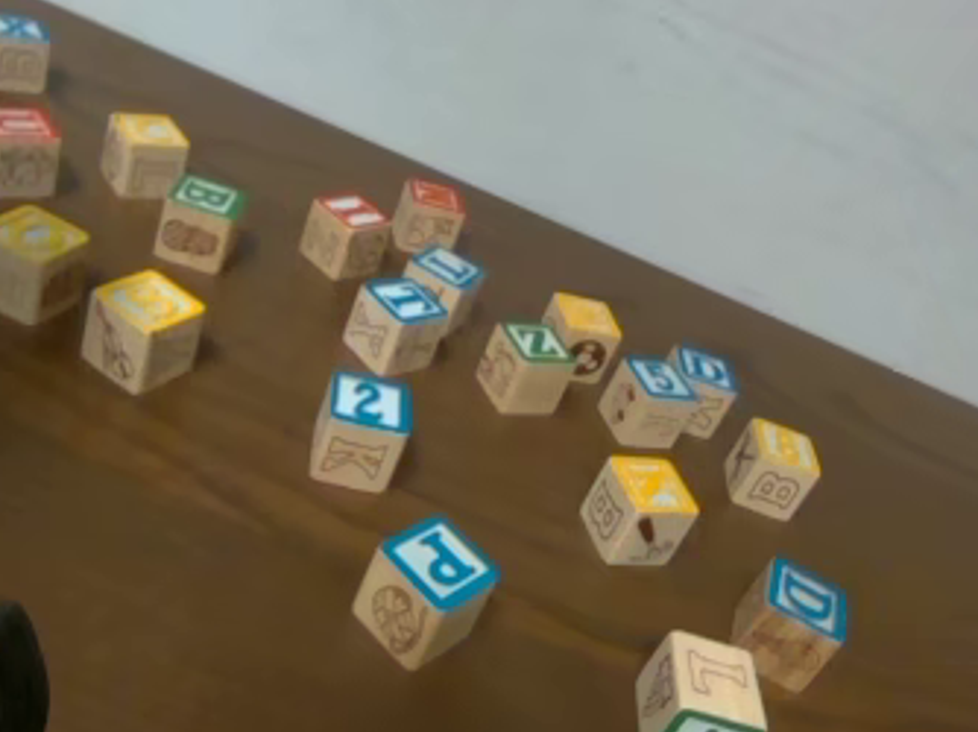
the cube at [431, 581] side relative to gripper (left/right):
Left
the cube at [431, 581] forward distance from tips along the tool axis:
0.16 metres
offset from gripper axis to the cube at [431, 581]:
Left 0.02 metres, down 0.12 metres
